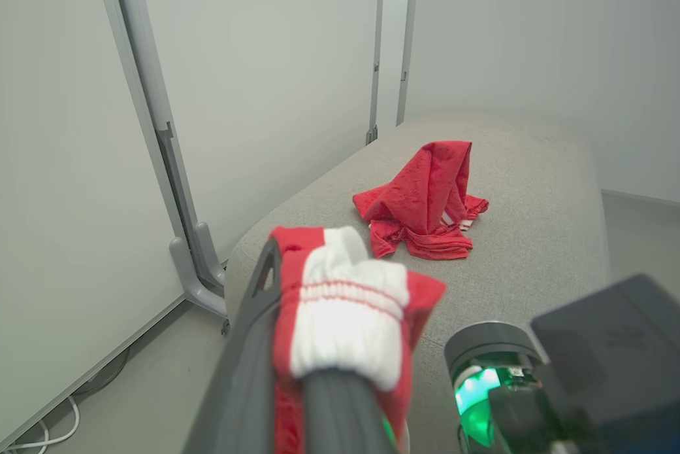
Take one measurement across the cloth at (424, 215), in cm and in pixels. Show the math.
Physical size ~ 14.0 cm
Edge pixels: (409, 161), (437, 259)
Apparent size = sqrt((437 - 409)**2 + (259 - 161)**2) = 102 px
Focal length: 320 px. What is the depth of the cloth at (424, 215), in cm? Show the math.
Distance = focal length * physical size / apparent size = 320 * 14.0 / 102 = 43.9 cm
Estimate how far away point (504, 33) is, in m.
1.05
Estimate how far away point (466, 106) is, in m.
1.23
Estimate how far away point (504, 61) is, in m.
1.09
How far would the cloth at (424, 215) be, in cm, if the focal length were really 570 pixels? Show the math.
Distance = focal length * physical size / apparent size = 570 * 14.0 / 102 = 78.2 cm
